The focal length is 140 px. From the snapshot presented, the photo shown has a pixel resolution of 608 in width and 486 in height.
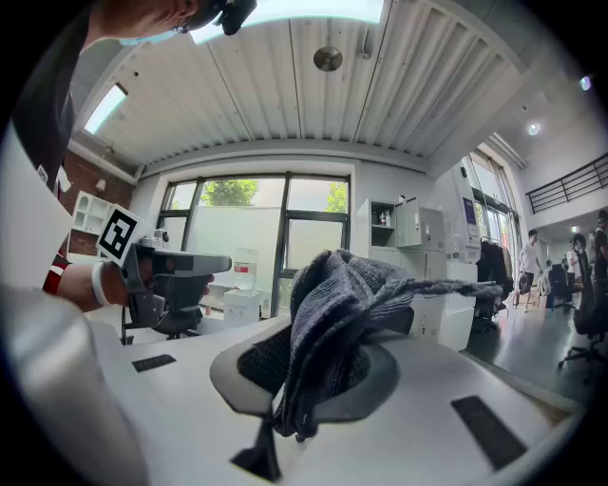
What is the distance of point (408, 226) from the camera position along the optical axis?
1135 millimetres

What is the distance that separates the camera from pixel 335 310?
0.232ft

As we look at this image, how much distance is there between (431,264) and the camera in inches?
47.14

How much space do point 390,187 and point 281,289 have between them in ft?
7.149

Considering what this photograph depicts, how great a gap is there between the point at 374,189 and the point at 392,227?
79.2cm

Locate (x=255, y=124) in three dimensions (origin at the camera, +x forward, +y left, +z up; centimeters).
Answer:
(161.9, 74.5, 169.5)

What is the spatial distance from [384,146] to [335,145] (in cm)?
76.5

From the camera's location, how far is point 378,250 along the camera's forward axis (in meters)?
1.241

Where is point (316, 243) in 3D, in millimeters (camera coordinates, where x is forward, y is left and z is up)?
(2154, -131, 24)

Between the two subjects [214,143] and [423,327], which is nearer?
[423,327]

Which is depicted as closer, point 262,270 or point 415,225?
point 415,225

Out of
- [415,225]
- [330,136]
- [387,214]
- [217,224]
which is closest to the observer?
[415,225]

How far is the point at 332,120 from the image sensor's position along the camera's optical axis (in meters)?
1.516

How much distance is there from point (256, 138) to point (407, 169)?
2.430 meters

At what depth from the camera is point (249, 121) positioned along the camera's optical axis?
1557 millimetres

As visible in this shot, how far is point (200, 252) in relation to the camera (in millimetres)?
2126

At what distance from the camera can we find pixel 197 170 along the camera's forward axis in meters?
2.058

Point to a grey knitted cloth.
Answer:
(347, 285)
